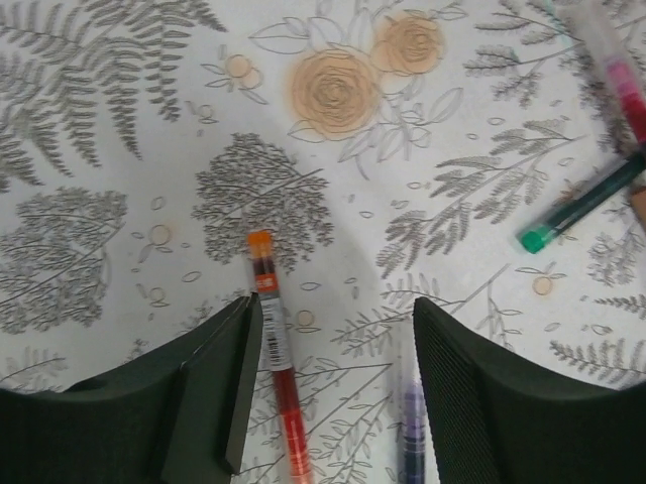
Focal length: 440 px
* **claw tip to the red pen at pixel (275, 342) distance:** 0.044m.
